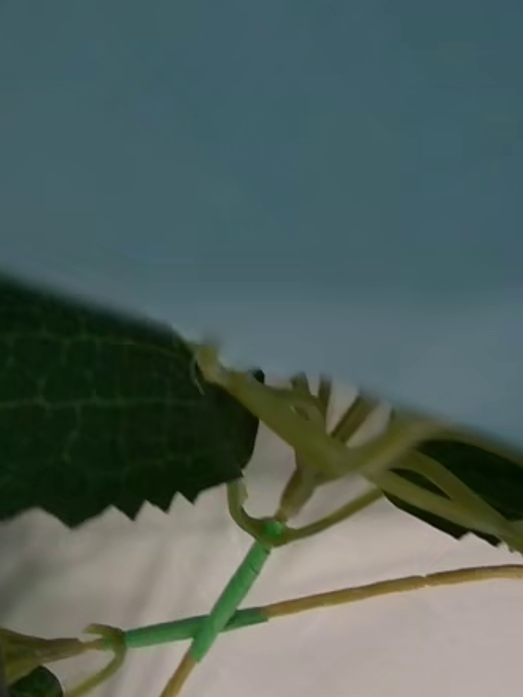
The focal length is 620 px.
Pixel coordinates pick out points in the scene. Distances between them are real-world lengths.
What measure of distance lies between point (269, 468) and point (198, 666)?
0.224 ft

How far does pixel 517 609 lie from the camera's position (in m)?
0.155

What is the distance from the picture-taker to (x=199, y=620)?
16.2 centimetres

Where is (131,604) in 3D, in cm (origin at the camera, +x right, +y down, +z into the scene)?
(-3.4, 6.7, 16.2)

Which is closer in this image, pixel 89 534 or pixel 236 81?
pixel 236 81

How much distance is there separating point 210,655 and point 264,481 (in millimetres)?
59

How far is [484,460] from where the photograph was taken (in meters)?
0.139

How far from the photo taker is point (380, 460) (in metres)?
0.140

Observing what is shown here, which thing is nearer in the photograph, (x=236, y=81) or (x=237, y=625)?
(x=236, y=81)

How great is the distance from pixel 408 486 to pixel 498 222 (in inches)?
2.43

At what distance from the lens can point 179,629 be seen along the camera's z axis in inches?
6.46

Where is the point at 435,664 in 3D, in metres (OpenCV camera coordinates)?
(0.046, 0.084, 0.164)

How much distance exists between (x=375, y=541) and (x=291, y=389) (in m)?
0.045

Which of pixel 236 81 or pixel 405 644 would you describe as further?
pixel 405 644

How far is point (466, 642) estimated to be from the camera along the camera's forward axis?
160mm

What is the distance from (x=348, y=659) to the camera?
16.5cm

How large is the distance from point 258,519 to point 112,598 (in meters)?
0.047

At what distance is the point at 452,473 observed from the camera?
0.460ft

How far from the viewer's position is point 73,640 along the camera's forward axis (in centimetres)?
16.7

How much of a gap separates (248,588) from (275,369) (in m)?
0.062

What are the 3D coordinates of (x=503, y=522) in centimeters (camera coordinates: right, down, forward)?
(5.6, 4.1, 14.4)
